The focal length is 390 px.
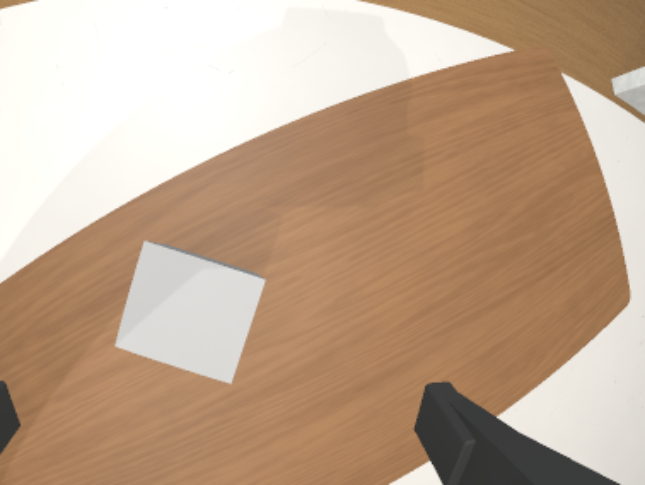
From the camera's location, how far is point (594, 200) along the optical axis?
0.948 feet

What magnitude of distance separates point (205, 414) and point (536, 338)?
0.25 metres

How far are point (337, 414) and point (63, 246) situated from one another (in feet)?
0.66

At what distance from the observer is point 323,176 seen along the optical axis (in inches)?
9.11

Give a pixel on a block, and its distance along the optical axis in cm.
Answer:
(190, 311), 15.3 cm

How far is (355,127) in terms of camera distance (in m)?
0.24

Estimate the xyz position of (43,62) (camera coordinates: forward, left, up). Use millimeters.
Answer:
(194, 176, 132)

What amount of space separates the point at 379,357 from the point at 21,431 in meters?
0.25

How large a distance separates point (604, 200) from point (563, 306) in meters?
0.11

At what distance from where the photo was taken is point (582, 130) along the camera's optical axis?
0.29m

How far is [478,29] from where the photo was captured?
42.84 inches

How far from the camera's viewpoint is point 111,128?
20.5 cm

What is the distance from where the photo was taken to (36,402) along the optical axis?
0.18 m

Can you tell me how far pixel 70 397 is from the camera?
19.0 centimetres

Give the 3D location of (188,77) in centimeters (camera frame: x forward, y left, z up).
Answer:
(21.6, 7.7, 10.5)
